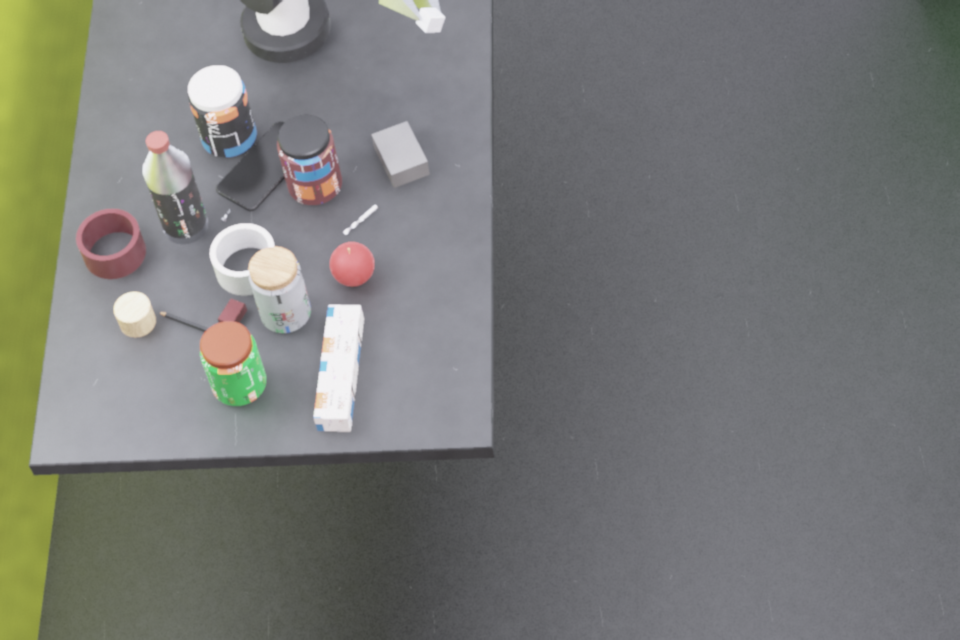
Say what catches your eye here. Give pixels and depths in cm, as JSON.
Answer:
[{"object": "cube", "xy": [431, 20], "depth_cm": 289.2}]

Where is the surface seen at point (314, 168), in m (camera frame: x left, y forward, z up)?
(0.236, 2.954, 0.216)

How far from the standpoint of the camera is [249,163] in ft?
10.081

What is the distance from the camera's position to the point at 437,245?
297.4cm

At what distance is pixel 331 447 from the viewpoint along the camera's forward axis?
2804mm

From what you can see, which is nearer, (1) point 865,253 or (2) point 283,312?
(2) point 283,312

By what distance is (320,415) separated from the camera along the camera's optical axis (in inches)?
109.88

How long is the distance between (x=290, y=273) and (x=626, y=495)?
3.169 ft

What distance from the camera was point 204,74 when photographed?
9.920ft

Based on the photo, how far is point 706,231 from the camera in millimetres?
3842

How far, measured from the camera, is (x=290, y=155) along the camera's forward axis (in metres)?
2.937

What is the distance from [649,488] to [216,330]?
104.0 cm

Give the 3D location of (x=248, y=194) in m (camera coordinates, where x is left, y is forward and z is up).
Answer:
(0.340, 3.041, 0.184)

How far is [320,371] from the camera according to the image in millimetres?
2829

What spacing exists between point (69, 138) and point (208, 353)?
1197mm

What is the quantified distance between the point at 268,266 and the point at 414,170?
310mm

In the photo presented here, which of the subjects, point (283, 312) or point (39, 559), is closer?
point (283, 312)

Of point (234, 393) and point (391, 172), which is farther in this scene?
point (391, 172)
